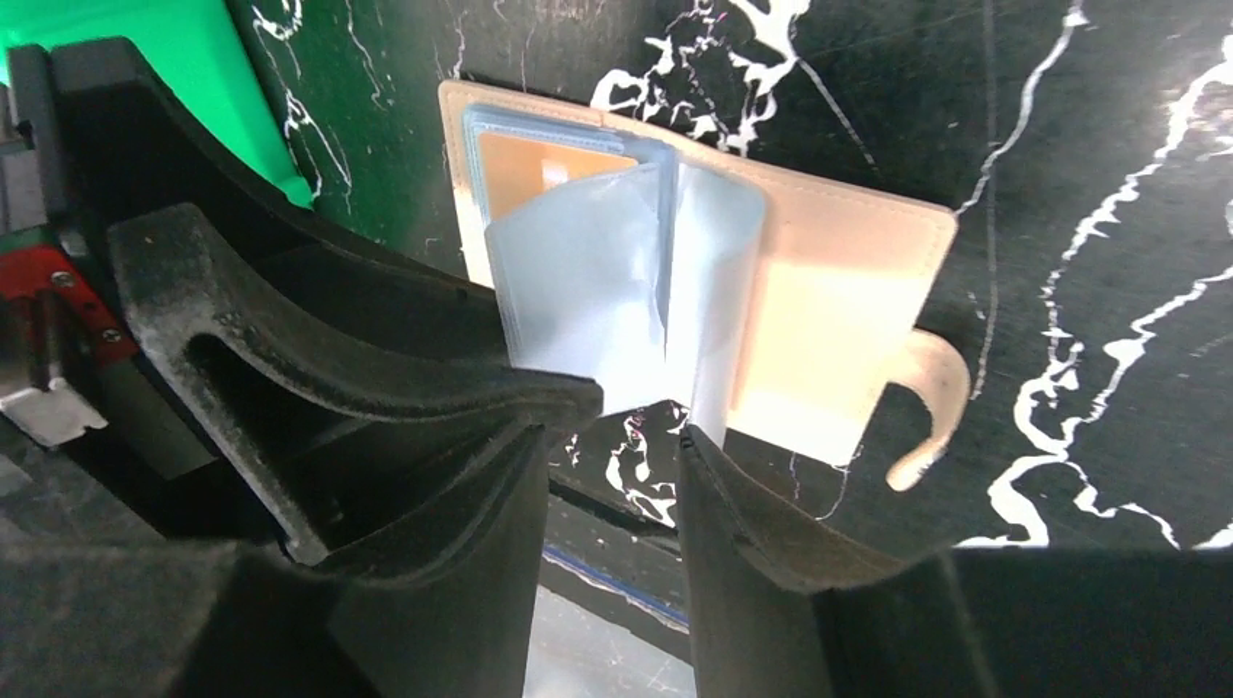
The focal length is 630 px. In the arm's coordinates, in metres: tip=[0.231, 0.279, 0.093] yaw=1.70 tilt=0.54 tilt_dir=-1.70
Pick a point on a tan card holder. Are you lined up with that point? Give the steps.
Tan card holder: pixel (854, 247)
Where the gripper would land: (732, 271)
Offset right in the picture ≈ 0.034 m
Offset up in the picture ≈ 0.022 m
Picture right, in the arm's axes = (cos(yaw), sin(yaw)) = (cos(1.70), sin(1.70)) = (-0.129, 0.992)
Picture up, in the arm's axes = (-sin(yaw), cos(yaw)) = (-0.992, -0.129)
Move = offset right × picture right + offset up × picture up = 0.034 × (-0.129, 0.992) + 0.022 × (-0.992, -0.129) = (-0.026, 0.031) m
New position = tip + move = (0.231, 0.279) + (-0.026, 0.031) = (0.205, 0.310) m
Distance to move = √((-0.026)² + 0.031²) = 0.040 m
Lined up (within 0.02 m)? 0.040 ≥ 0.02, so no
